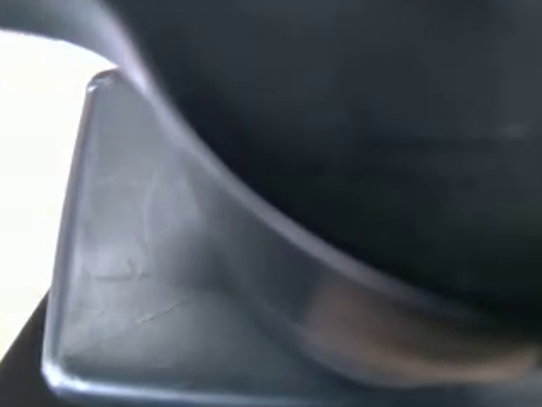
### Give me the range from the camera to pixel [28, 110]. No need to be exact.
370 millimeters

### How far is pixel [38, 141] from where the picture was taken? No need to be exact.
367 millimeters

### What is the depth value of pixel [40, 100]? No need to be exact.
370 millimeters

### How far is pixel [58, 105] from where the picture was taken? No need to be exact.
367 millimeters

### How far from the camera would you say pixel [21, 288] is? No need to be exact.
364 millimeters

### camera to pixel [9, 178] distance pls
No need to be exact.
365 millimeters

